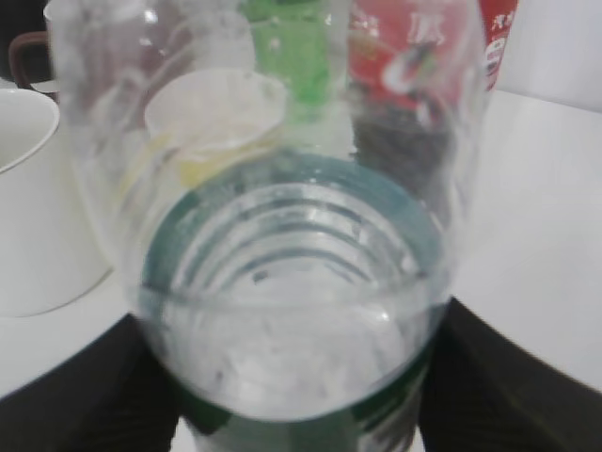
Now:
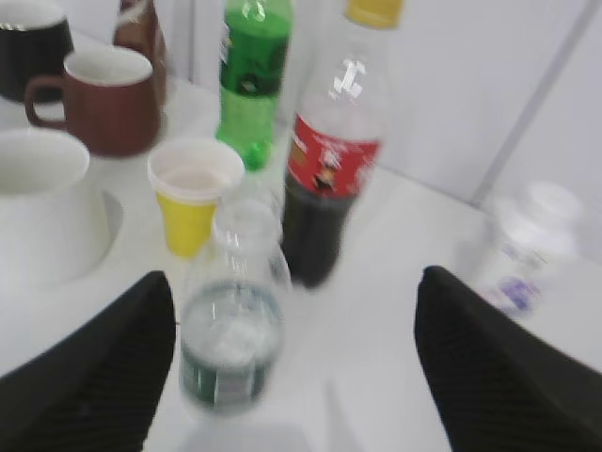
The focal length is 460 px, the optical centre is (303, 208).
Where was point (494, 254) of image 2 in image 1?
out of view
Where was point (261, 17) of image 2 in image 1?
out of view
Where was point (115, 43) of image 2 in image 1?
out of view
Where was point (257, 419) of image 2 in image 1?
out of view
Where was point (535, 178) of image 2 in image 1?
out of view
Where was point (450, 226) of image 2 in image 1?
out of view
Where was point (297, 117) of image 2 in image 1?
out of view
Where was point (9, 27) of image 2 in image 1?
out of view
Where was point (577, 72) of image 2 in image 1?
out of view
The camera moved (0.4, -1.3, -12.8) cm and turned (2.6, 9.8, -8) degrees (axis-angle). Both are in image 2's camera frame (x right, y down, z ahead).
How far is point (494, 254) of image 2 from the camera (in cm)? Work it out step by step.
In image 1: out of view, so can't triangulate
Estimated depth ≈ 36.9 cm
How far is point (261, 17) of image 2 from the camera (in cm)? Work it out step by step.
In image 1: out of view, so can't triangulate
Estimated depth ≈ 40.7 cm
